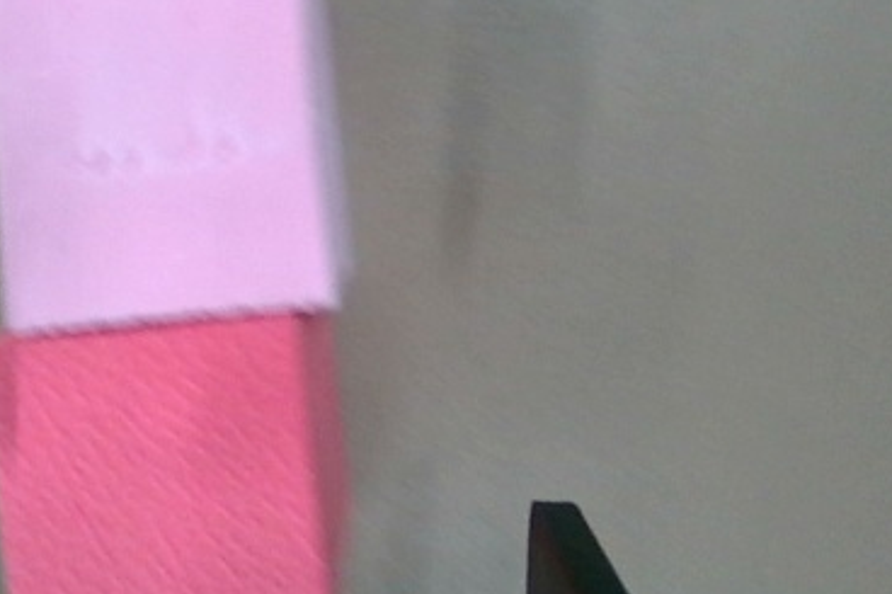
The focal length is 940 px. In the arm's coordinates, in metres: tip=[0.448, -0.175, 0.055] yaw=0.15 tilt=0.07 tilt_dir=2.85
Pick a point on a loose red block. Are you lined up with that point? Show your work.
Loose red block: pixel (158, 486)
Where the gripper would land: (254, 546)
Offset right in the image ≈ -0.016 m
Offset up in the image ≈ 0.012 m
Image right, in the arm's axes = (cos(yaw), sin(yaw)) = (cos(0.15), sin(0.15)) = (0.989, 0.149)
Image up, in the arm's axes = (-sin(yaw), cos(yaw)) = (-0.149, 0.989)
Move = offset right * image right + offset up * image up = -0.016 * (0.989, 0.149) + 0.012 * (-0.149, 0.989) = (-0.018, 0.009) m
Target = tip + move = (0.448, -0.175) + (-0.018, 0.009) = (0.430, -0.166) m
Length of the move = sqrt((-0.018)^2 + 0.009^2) = 0.02012 m
Lined up (within 0.02 m)? 0.02012 >= 0.02, so no
